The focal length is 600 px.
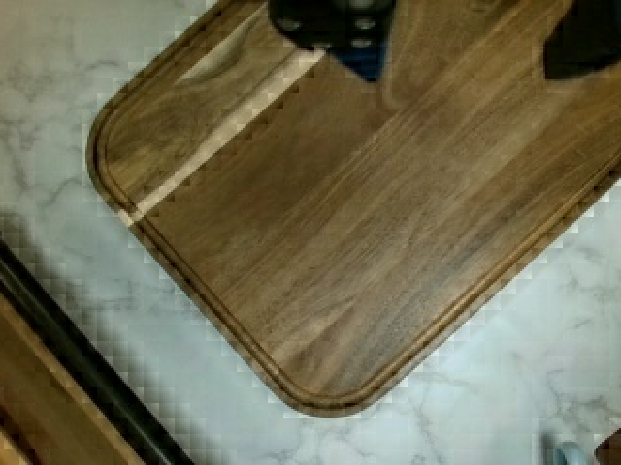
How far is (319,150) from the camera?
463 mm

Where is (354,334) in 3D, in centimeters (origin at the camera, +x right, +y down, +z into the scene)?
(3.2, 7.6, 44.3)

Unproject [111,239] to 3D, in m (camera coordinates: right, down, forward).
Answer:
(-0.158, 0.005, 0.489)

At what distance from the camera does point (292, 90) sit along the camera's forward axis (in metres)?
0.475

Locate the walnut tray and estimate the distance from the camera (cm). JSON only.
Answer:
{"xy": [383, 208], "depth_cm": 45.2}

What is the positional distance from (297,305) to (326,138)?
13.0cm

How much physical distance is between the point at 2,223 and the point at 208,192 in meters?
0.178

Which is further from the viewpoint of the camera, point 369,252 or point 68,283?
point 68,283

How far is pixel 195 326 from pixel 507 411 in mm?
246

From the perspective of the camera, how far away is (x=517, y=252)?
440 millimetres

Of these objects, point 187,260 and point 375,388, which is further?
point 187,260

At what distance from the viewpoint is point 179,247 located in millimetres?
469

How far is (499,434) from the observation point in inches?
17.32

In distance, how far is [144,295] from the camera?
0.479 m

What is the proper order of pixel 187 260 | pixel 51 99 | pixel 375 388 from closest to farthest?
1. pixel 375 388
2. pixel 187 260
3. pixel 51 99

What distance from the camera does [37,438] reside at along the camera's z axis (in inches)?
14.88

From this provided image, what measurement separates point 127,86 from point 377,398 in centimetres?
32.3

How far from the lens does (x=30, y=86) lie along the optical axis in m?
0.521
